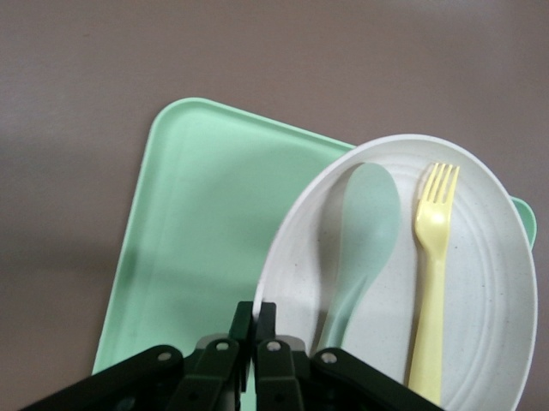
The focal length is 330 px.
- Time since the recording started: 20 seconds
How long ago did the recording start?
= The recording started 20 seconds ago.
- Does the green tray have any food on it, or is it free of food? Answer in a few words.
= Free of food
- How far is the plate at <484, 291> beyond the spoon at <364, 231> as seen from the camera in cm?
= 3.2
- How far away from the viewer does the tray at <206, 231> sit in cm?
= 26.8
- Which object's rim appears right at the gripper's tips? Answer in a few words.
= The round white one's
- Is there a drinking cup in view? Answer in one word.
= No
